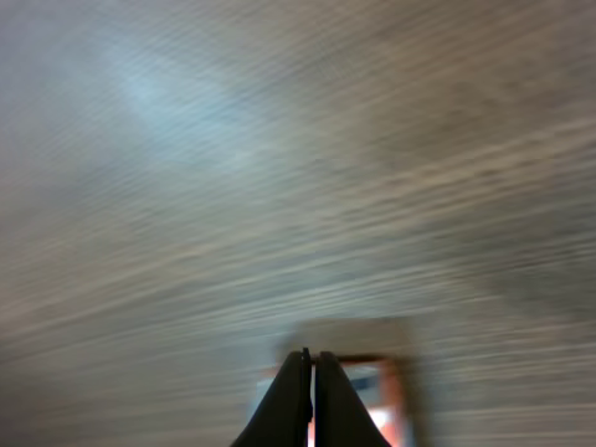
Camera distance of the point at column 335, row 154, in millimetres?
Approximately 132 millimetres.
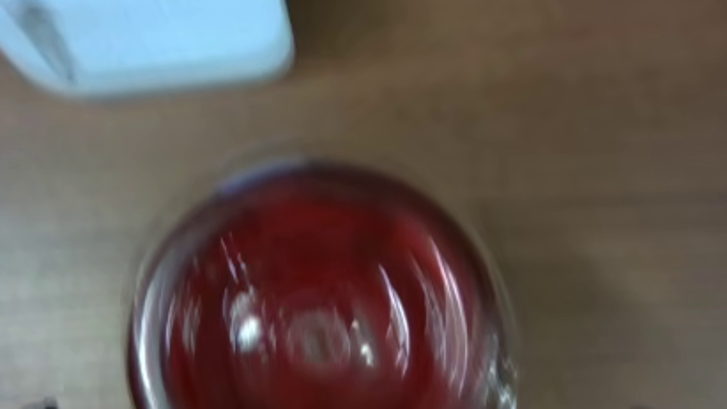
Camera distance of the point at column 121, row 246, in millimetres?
Approximately 184 millimetres.
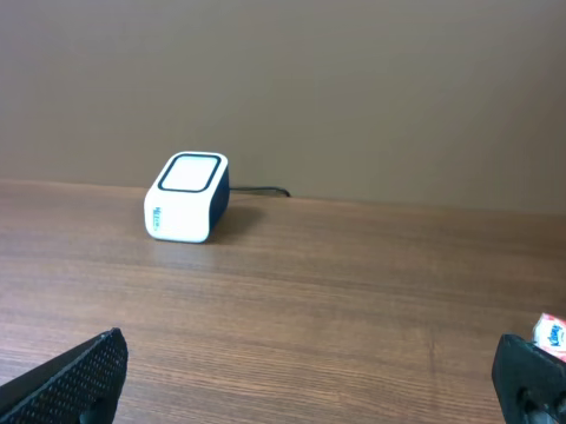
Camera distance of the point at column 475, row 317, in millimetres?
Approximately 368 millimetres.
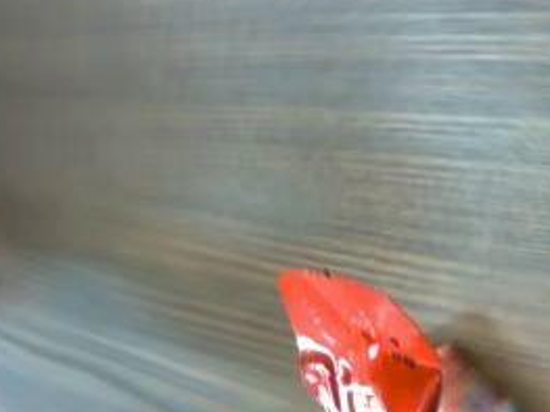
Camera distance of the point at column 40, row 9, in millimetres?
Approximately 216 millimetres.
